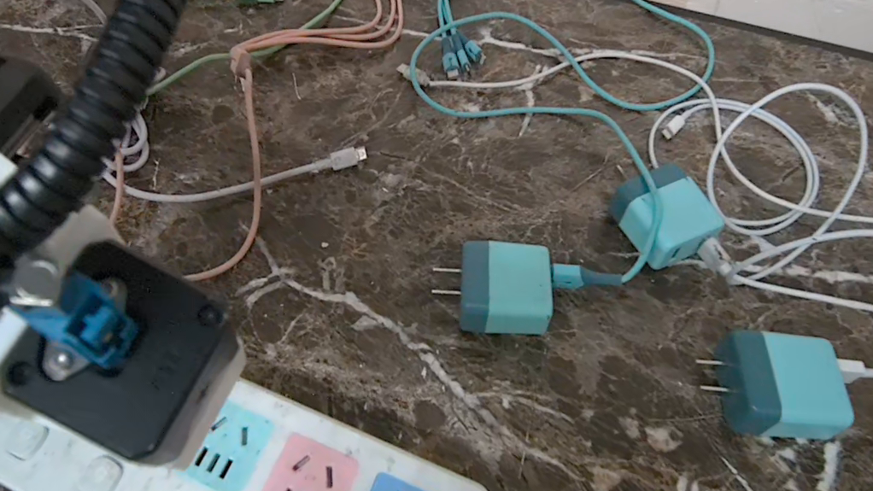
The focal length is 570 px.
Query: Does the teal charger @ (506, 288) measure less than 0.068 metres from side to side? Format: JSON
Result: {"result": true}
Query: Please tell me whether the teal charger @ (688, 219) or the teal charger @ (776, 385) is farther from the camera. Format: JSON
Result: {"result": "teal charger @ (688, 219)"}
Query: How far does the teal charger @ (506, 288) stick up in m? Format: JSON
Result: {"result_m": 0.027}
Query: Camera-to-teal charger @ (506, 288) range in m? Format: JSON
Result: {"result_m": 0.290}
